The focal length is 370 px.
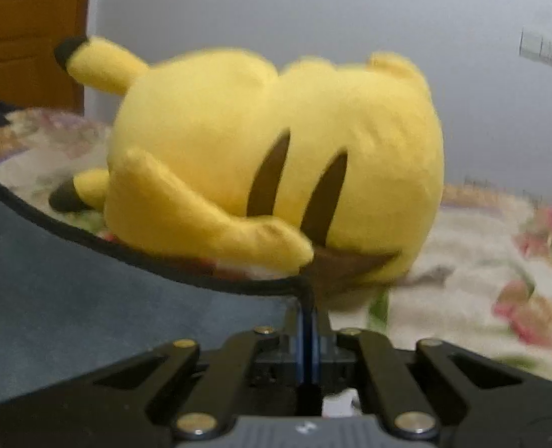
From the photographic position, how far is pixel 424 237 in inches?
14.17

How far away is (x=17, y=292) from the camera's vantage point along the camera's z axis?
0.201 metres

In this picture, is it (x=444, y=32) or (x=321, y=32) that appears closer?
(x=444, y=32)

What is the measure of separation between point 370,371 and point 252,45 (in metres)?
1.489

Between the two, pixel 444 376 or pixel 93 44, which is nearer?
pixel 444 376

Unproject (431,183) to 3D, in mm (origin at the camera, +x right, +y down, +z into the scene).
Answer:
(144, -38, 324)

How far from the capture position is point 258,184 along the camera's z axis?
35.8cm

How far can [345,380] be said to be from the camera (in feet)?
0.300

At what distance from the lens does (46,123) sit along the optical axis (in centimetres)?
72.2

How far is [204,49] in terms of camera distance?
1.423 m

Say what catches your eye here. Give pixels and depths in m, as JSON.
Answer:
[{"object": "towel", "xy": [30, 290], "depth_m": 0.201}]

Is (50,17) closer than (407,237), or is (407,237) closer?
(407,237)

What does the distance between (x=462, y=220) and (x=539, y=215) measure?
0.639 ft

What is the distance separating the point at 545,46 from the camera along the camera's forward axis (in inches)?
39.23

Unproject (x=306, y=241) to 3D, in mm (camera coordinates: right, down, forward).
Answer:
(27, 15, 331)

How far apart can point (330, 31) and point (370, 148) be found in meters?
1.146

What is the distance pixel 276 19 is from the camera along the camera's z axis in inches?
50.69

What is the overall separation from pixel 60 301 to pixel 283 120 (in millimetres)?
257
